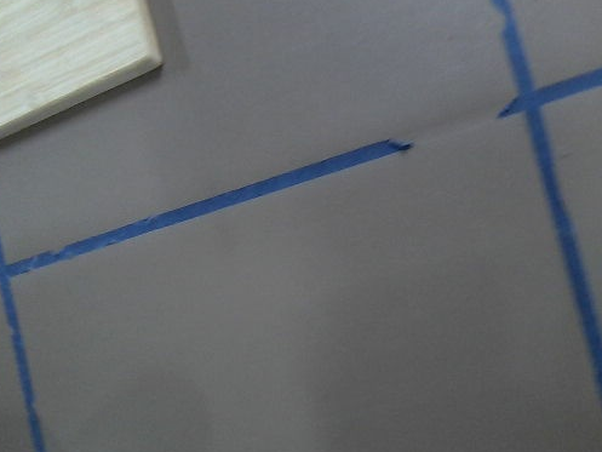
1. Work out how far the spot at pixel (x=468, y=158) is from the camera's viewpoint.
33.9 centimetres
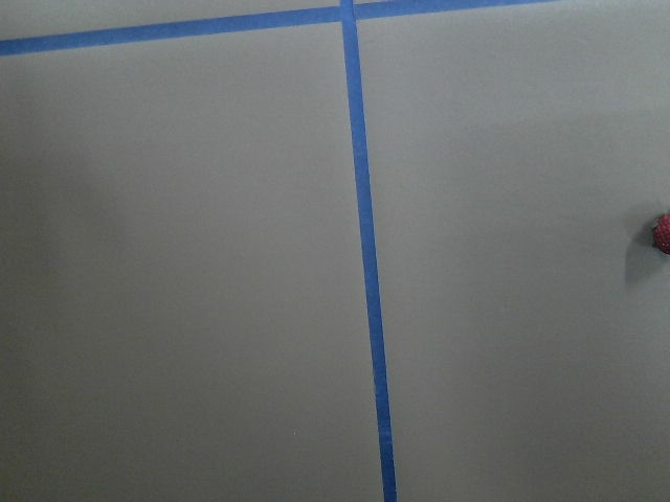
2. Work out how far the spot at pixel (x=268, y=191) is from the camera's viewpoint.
33.8 centimetres
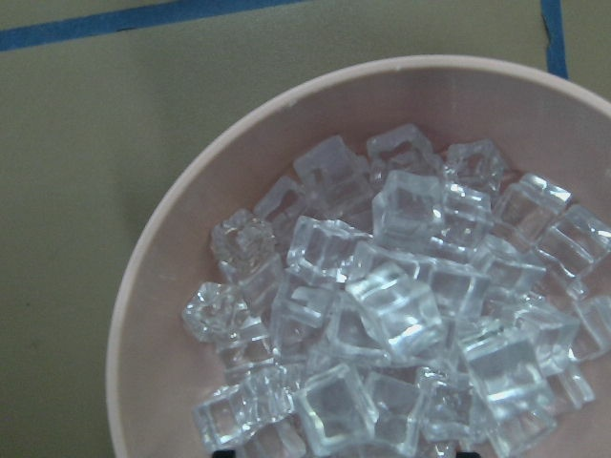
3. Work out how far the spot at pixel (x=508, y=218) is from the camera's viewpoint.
17.7 centimetres
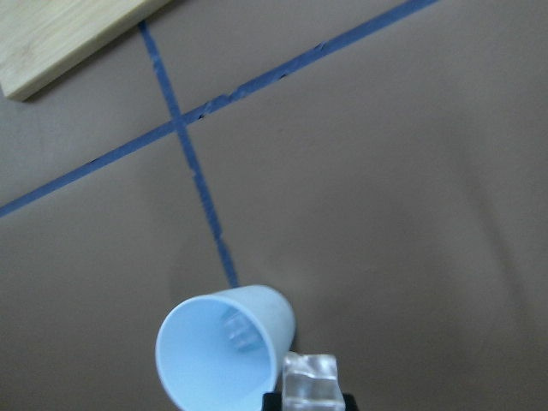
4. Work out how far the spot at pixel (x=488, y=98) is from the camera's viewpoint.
25.9 centimetres
